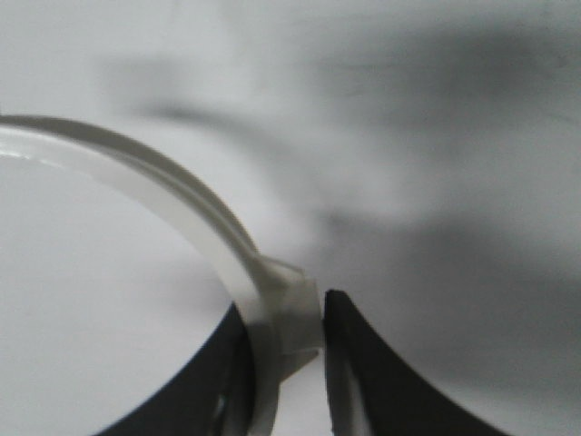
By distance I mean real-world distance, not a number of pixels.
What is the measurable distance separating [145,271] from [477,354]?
0.125m

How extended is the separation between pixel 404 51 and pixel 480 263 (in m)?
0.076

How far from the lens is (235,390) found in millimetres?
73

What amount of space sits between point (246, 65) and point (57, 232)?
94 millimetres

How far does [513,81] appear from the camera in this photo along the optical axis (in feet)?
0.456

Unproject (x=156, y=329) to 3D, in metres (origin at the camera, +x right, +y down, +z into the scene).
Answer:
(-0.051, 0.047, 0.174)

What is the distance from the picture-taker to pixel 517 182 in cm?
14.7

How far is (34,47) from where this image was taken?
154 mm

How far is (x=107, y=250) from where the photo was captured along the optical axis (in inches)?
6.64

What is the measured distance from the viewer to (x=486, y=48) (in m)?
0.138

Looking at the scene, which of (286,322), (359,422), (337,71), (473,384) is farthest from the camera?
(473,384)

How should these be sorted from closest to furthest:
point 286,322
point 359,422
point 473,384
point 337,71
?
point 359,422 → point 286,322 → point 337,71 → point 473,384

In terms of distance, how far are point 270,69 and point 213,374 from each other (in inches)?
4.00

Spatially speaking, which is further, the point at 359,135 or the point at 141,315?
the point at 141,315

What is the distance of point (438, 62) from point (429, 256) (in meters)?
0.064

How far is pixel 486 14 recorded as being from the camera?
0.136 meters

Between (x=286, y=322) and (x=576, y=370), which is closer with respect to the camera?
(x=286, y=322)

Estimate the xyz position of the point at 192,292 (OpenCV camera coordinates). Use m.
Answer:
(-0.036, 0.032, 0.169)

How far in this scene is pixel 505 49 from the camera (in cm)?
13.7

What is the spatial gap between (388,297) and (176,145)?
0.303ft

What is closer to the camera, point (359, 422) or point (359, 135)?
point (359, 422)

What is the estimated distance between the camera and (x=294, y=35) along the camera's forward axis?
5.65 inches

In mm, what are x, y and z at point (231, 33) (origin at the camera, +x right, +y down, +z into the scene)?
(-18, -56, 145)
